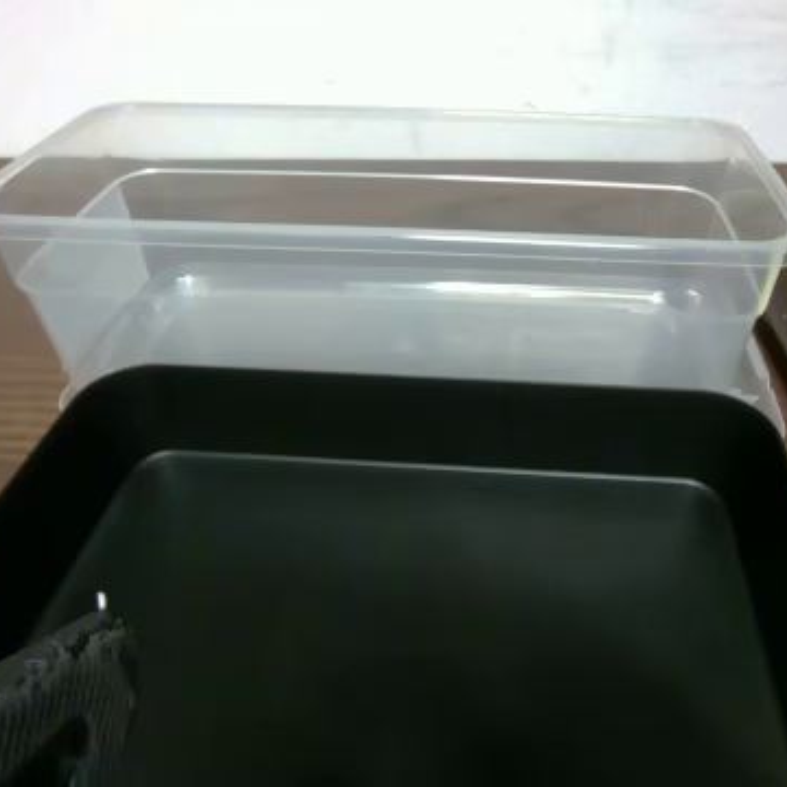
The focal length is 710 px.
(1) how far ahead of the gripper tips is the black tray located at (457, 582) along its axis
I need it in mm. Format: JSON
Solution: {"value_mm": 129}
